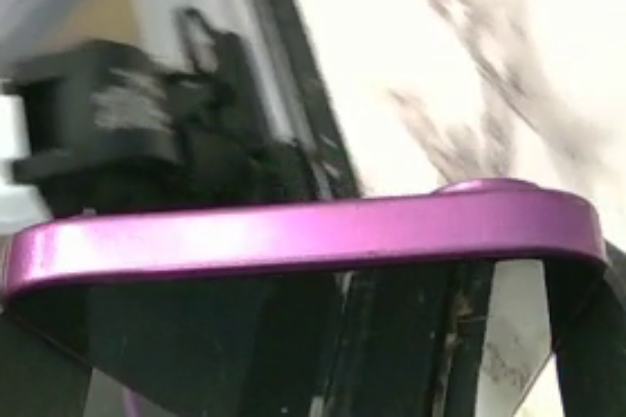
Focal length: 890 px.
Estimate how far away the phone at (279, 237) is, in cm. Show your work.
Real size ~ 6.6 cm
Edges: (10, 252), (597, 221)
Size in pixels = sqrt((597 - 10)**2 + (252 - 221)**2) = 588 px
Depth = focal length * real size / size in pixels = 890 * 6.6 / 588 = 10.0 cm
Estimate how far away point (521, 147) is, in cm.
42.3
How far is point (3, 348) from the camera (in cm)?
10.6
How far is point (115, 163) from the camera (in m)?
0.399
